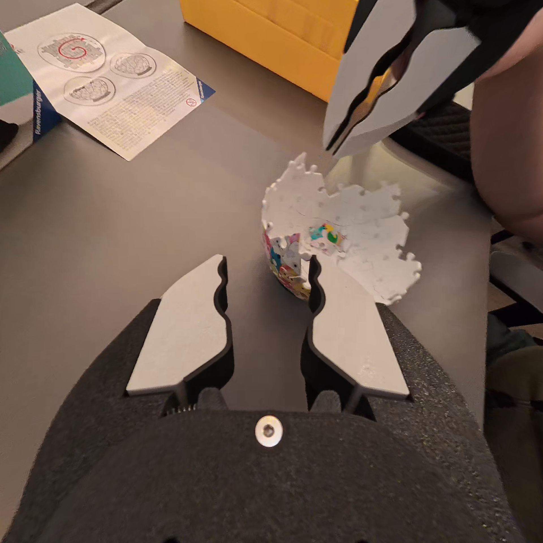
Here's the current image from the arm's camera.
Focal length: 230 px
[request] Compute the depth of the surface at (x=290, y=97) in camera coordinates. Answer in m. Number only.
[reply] 0.311
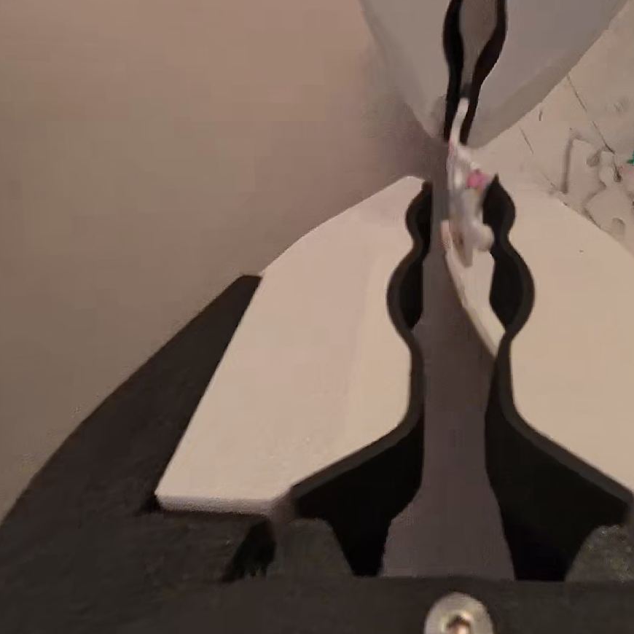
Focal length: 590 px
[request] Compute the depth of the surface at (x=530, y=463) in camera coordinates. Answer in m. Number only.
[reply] 0.069
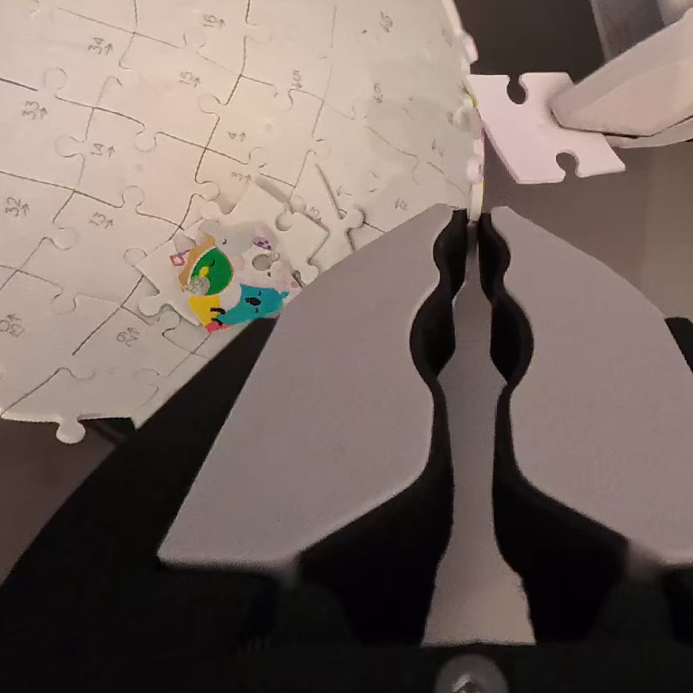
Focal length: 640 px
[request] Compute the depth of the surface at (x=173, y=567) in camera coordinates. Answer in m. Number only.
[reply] 0.073
